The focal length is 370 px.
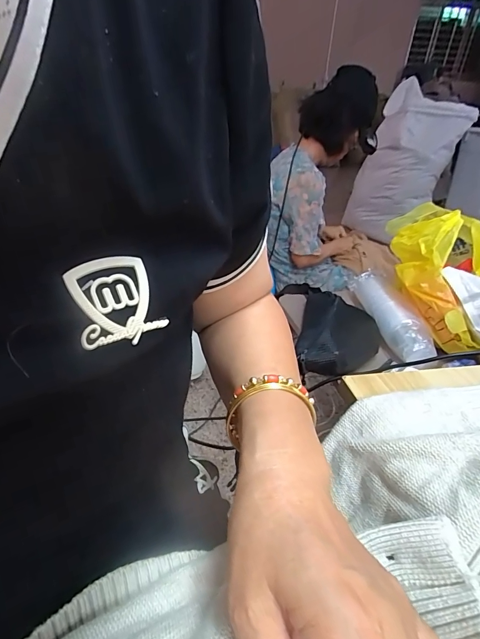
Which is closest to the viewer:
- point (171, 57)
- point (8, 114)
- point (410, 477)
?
point (8, 114)

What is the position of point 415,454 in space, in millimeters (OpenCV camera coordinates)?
(118, 94, 245)

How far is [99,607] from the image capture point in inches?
7.73

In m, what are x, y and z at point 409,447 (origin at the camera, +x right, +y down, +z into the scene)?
(0.115, 0.089, 0.247)

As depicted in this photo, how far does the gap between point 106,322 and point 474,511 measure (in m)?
0.22

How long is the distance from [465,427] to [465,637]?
0.15 m

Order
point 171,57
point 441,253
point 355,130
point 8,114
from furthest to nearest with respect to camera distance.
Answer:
point 355,130 > point 441,253 > point 171,57 > point 8,114

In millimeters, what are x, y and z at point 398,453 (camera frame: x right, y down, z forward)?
(109, 95, 250)

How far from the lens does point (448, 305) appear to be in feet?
2.07

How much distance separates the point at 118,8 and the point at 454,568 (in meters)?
0.29

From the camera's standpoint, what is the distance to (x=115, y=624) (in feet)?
0.59

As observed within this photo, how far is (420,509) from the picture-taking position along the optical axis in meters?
0.22

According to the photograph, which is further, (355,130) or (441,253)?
(355,130)

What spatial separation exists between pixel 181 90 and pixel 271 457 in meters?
0.17

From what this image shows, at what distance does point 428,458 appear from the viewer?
24.0cm

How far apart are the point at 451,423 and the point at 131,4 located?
30.8 centimetres

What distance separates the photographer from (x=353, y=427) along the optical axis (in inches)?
11.38

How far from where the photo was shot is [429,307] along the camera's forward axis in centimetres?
66.2

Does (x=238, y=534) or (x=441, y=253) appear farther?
(x=441, y=253)

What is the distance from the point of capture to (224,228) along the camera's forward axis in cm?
18.8

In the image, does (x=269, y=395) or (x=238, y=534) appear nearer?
(x=238, y=534)

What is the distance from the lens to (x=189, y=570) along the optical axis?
0.22m

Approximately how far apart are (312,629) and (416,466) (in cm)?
15.6
